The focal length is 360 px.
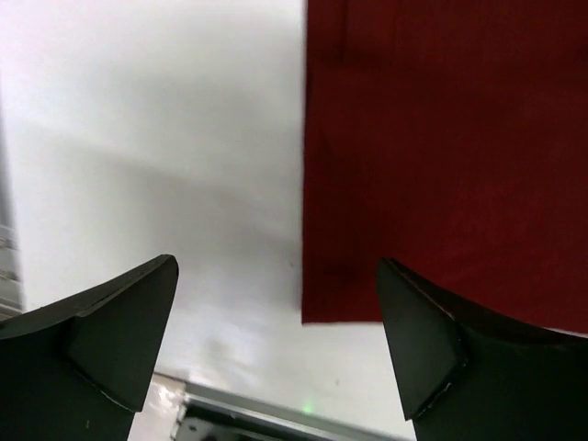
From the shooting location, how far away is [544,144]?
0.464ft

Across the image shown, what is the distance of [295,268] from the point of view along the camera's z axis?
0.631ft

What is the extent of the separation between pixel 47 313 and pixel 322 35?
122 millimetres

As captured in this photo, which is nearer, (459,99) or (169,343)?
(459,99)

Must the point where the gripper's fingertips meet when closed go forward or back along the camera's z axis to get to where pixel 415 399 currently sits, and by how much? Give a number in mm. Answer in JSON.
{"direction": "back", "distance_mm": 46}

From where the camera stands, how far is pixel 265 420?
0.909ft

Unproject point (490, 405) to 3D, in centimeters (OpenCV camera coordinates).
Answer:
(3.8, 3.4, 6.6)

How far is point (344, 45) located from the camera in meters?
0.130

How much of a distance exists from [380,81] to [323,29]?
28 mm

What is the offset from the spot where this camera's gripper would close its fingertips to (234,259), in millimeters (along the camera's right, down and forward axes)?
(-23, 2, 43)

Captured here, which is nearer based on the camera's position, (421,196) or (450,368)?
(450,368)

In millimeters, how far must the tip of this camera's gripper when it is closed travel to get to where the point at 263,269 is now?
46

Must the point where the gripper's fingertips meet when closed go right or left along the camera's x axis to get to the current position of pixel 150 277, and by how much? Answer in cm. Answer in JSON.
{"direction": "left", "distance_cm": 4.2}

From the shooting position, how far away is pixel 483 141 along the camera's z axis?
0.143 meters

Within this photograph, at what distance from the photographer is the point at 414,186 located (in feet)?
0.515

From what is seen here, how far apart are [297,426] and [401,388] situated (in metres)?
0.194

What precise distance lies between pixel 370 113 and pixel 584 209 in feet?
0.338

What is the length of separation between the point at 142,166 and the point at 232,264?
6.7 cm

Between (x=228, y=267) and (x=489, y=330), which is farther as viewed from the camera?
(x=228, y=267)

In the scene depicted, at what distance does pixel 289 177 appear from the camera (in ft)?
0.536

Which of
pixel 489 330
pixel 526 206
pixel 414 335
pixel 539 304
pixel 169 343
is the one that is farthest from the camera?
pixel 169 343

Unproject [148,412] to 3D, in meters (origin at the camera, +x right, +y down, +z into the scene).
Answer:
(-0.107, 0.145, 0.275)

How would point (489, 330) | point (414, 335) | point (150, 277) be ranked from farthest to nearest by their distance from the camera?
point (150, 277) > point (414, 335) > point (489, 330)

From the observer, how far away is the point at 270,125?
15.1 cm

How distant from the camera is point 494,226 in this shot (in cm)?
16.3

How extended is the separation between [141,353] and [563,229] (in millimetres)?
181

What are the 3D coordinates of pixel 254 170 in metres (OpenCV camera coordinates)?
(-0.015, -0.024, 0.163)
